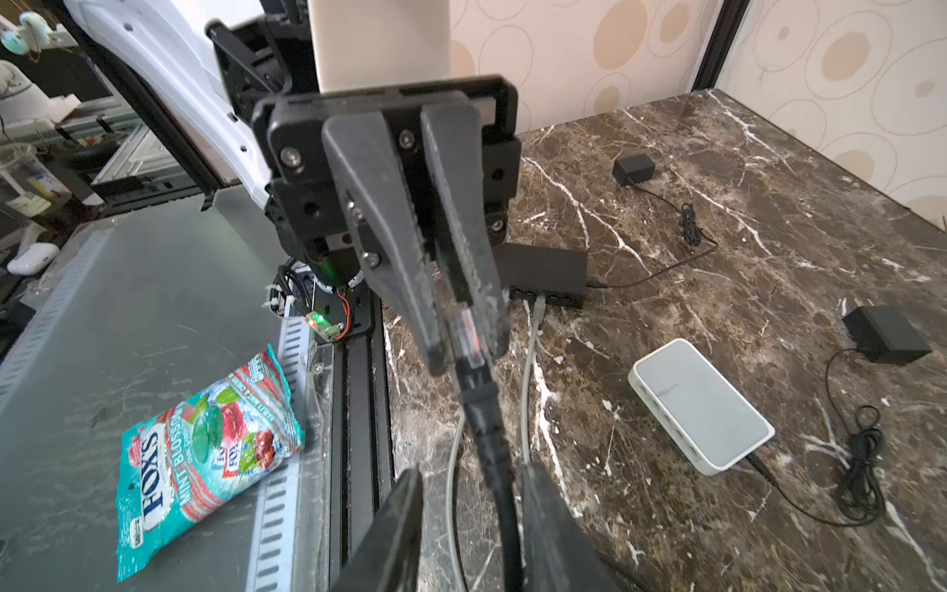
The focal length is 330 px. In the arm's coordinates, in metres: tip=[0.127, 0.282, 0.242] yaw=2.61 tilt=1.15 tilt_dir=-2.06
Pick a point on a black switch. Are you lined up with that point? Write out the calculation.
Black switch: at (546, 275)
Where the gripper would land if it went straight down: (495, 545)
Error right in the image ~ 0.074 m
Error up in the image ~ 0.247 m
Image right, in the arm's axes = (cos(yaw), sin(yaw)) = (cos(2.61), sin(2.61)) = (-0.862, 0.507)
Image up, in the arm's axes = (-sin(yaw), cos(yaw)) = (-0.507, -0.862)
Move = error right * image right + error up * image up = 0.074 * (-0.862, 0.507) + 0.247 * (-0.507, -0.862) = (-0.189, -0.175) m
New position = tip + move = (0.127, 0.282) + (-0.189, -0.175) = (-0.062, 0.107) m
Length of the move = sqrt((-0.189)**2 + (-0.175)**2) = 0.258 m
Lined up (within 0.02 m)? 0.258 >= 0.02, so no
